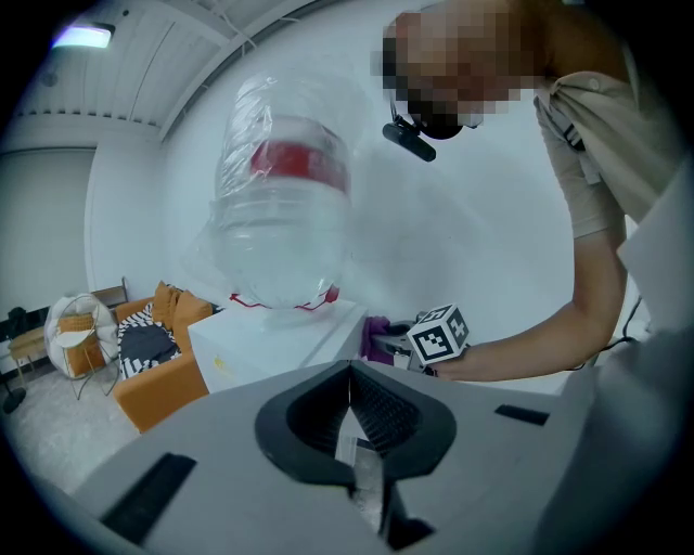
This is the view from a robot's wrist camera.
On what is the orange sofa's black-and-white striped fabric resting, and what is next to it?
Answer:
On the sofa seat, next to orange cushions.
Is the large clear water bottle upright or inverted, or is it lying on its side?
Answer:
It is inverted, not lying on its side.
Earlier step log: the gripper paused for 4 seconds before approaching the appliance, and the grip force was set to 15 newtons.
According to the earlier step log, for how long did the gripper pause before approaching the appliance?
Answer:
The gripper paused for 4 seconds before approaching the appliance.
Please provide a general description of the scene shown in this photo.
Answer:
The photo shows an indoor room with white walls, in which a large clear plastic water bottle with a red band stands on a white appliance. A person wearing a headset and a beige short-sleeved top is leaning in from the right, with a cube bearing black-and-white markers near the hand. An orange sofa and other seating are visible in the background on the left, and dark gripper jaws appear in the foreground.
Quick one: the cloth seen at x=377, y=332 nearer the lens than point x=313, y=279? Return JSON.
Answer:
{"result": false}
